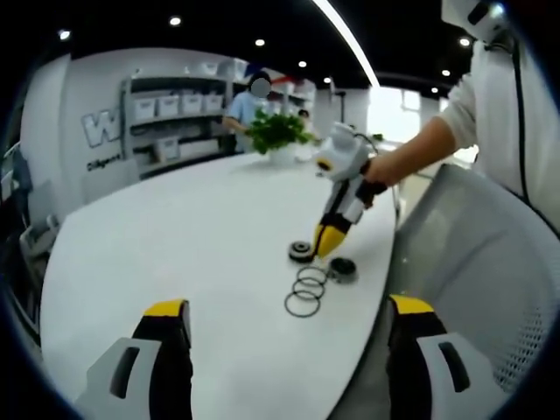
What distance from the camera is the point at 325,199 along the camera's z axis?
52.6 centimetres

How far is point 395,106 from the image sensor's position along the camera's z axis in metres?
3.736

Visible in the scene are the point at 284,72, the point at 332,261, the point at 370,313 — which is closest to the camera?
the point at 370,313

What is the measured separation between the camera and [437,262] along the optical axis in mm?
186

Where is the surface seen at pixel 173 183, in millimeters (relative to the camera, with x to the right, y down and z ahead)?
(-505, -145, 731)

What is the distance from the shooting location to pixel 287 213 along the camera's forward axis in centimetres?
44.6

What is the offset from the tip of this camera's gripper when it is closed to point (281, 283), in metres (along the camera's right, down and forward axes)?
(-0.009, 0.035, 0.130)

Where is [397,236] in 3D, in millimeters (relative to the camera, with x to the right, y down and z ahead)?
(253, 48, 362)

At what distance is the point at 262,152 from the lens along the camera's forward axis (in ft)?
3.007

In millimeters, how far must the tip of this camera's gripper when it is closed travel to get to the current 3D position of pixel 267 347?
91

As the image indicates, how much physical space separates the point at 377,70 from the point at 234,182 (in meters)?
4.924

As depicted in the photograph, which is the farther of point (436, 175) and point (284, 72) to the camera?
point (284, 72)

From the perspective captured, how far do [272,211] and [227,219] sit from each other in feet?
0.360

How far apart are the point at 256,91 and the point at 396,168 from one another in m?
1.766

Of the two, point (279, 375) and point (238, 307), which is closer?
point (279, 375)

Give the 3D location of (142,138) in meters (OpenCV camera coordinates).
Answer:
(-1.907, -1.022, 1.791)

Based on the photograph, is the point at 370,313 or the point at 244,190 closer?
the point at 370,313

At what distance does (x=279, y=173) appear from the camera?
817 millimetres

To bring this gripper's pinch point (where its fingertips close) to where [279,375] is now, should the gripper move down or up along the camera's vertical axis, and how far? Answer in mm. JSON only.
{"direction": "down", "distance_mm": 93}

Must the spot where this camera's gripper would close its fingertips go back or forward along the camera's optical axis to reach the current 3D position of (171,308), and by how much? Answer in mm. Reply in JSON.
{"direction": "back", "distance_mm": 36}

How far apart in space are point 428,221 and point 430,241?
0.060 metres

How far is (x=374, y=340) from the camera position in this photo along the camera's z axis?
0.172 meters

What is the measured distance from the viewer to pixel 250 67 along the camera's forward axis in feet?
9.147

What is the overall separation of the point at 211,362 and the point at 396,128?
17.809ft

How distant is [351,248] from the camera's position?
316 millimetres

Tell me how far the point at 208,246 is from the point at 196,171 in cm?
74.9

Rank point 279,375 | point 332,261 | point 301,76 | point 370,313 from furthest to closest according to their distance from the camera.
point 301,76 > point 332,261 > point 370,313 > point 279,375
